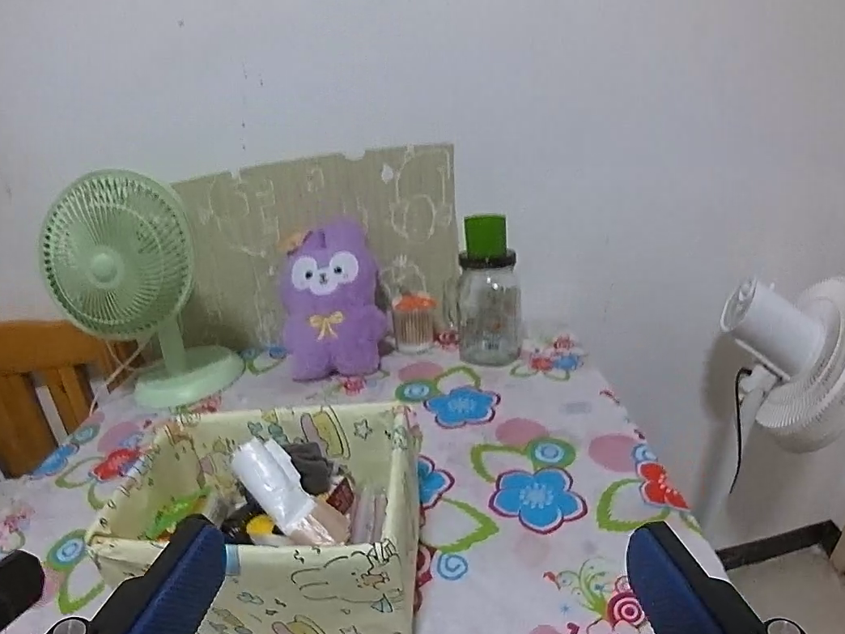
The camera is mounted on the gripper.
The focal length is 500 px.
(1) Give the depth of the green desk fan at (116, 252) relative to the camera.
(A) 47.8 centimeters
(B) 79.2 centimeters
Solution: (A)
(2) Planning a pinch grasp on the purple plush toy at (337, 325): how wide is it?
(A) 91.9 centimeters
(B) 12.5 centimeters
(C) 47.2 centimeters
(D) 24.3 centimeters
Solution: (B)
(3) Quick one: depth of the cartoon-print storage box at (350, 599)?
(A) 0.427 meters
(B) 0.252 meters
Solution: (B)
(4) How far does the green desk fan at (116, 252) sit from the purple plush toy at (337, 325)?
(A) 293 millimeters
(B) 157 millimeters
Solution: (A)
